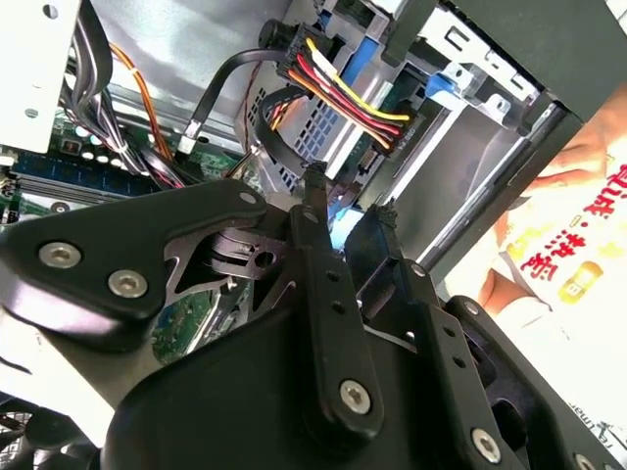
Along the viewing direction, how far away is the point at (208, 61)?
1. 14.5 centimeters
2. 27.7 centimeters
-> 2
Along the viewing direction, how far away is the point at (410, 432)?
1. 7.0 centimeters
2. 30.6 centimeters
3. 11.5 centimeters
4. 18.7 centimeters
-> 1
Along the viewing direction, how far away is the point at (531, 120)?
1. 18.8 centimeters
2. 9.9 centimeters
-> 1
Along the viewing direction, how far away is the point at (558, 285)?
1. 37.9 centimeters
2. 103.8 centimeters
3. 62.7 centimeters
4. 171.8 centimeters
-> 3
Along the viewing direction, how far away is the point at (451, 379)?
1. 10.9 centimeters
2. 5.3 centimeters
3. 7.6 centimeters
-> 3
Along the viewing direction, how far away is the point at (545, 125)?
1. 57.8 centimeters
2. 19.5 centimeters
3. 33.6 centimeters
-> 2
